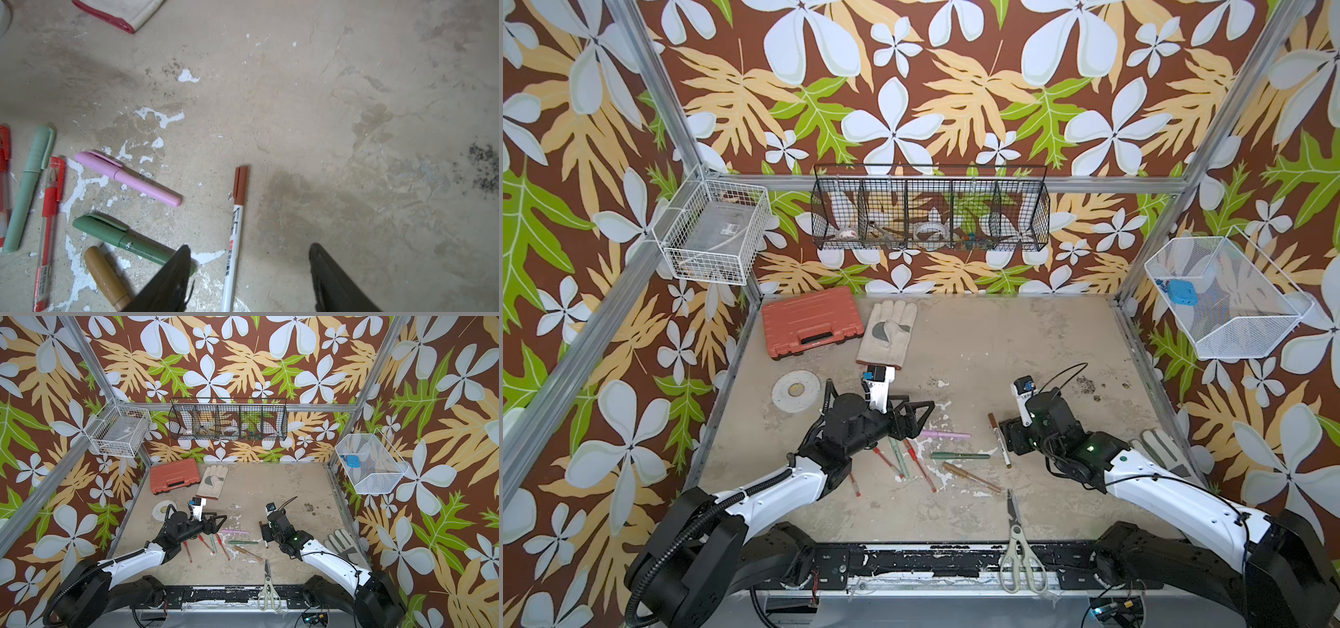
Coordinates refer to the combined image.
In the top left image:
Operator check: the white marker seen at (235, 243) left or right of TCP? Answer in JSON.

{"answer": "left"}

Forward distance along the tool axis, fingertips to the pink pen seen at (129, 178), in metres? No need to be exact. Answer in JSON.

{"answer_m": 0.10}

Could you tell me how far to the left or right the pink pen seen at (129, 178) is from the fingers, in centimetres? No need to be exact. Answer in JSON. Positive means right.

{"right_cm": -14}

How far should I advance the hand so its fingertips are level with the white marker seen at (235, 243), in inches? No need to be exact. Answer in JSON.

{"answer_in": 2}

